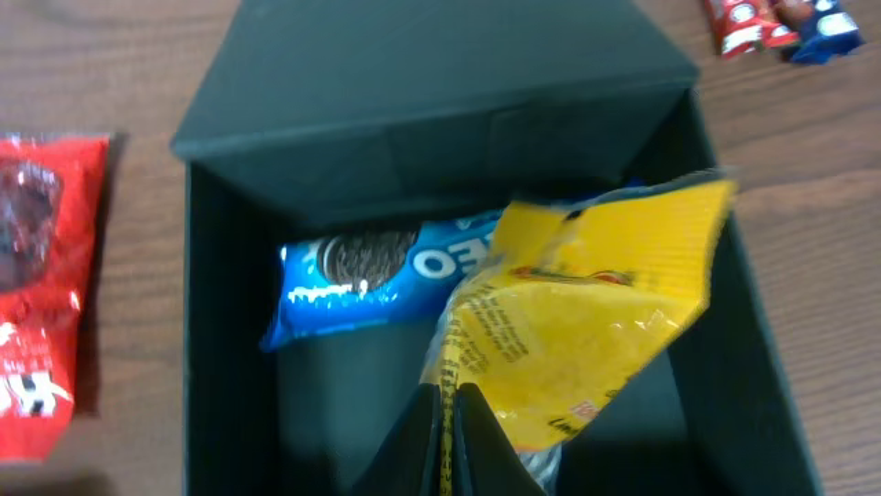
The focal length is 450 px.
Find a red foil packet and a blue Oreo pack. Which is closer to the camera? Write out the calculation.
Red foil packet: pixel (50, 167), depth ≈ 22.9 cm
Blue Oreo pack: pixel (372, 277), depth ≈ 19.0 cm
Compare the depths: 19.0 < 22.9
Closer: blue Oreo pack
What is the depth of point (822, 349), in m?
0.216
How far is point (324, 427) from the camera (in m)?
0.215
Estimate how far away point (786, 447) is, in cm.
14.0
